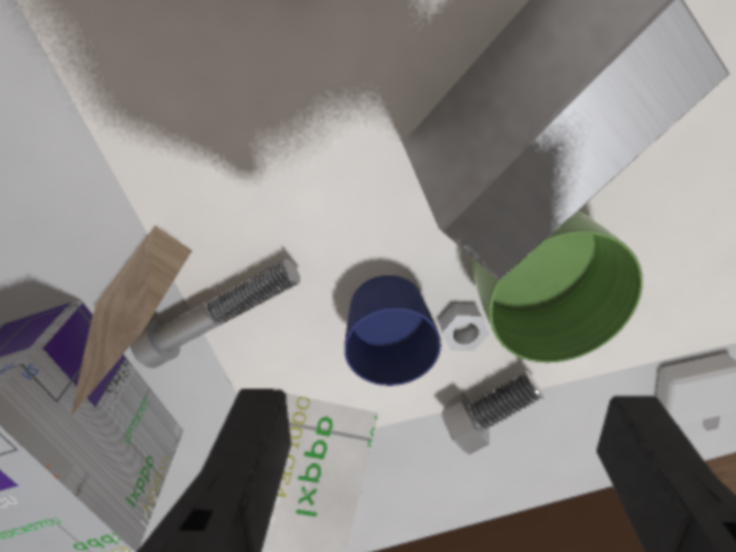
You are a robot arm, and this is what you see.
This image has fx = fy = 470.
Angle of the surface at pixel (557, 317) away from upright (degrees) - 5 degrees
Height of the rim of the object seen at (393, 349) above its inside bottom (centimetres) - 2.3 cm
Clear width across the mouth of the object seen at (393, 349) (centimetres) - 3.7 cm
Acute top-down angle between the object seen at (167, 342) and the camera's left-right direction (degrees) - 29 degrees
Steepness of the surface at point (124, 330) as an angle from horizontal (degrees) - 73 degrees
